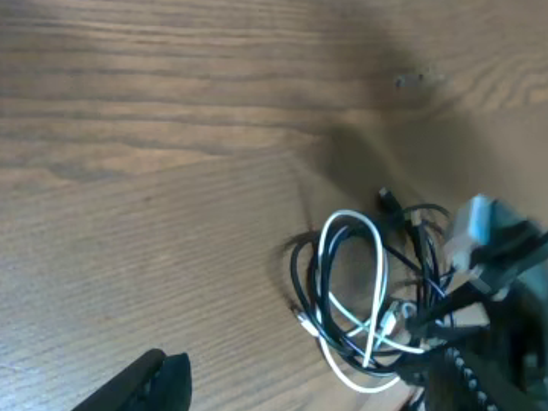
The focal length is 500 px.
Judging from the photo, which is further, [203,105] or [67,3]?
[203,105]

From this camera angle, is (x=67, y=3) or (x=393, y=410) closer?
(x=67, y=3)

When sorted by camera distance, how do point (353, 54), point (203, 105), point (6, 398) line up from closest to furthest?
point (6, 398), point (203, 105), point (353, 54)

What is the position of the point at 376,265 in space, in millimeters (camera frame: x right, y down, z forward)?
(86, 50, 407)

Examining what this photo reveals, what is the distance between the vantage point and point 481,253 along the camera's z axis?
24.4 cm

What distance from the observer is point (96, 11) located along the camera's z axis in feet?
0.984

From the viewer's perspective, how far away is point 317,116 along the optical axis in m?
0.393

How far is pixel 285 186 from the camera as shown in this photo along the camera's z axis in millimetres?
364

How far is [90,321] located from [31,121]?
0.367 ft

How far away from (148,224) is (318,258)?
5.13 inches

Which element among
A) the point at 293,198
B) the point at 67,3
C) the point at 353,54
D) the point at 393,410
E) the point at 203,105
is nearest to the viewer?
the point at 67,3

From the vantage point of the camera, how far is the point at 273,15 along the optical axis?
0.380m

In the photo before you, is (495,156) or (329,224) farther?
(495,156)

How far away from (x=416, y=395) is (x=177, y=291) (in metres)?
0.238

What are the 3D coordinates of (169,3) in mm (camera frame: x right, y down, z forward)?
(-68, -133, 329)

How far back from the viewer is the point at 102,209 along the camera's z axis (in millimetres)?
286

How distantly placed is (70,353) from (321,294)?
0.170 meters

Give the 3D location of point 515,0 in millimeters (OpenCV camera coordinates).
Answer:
(322, -274, 633)

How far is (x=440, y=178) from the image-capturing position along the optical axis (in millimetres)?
479

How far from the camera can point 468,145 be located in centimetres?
51.7

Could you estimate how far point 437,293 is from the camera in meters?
0.423

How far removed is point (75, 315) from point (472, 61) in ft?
1.588
